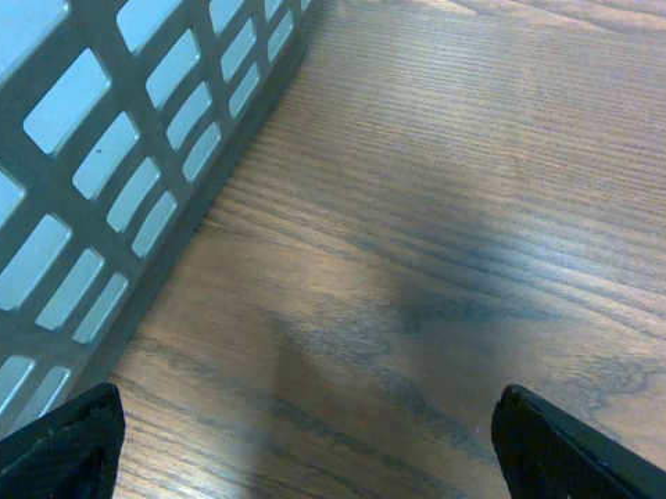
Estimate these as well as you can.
* **the surface at (645, 322) distance to camera (mm):** 193
* **measured distance the surface at (604, 218) to the surface at (654, 114) (mm):** 71
* **more distant: the surface at (661, 118) or the surface at (411, 405):** surface at (661, 118)
* **range to the surface at (144, 420) (mm):** 181
* **range the surface at (378, 460) to the surface at (645, 322) (mm):** 125
* **measured distance the surface at (661, 118) to the surface at (411, 405) (mm):** 194
* **the surface at (654, 114) distance from lens (mm):** 238
* **depth reading for the surface at (378, 460) (mm):** 173
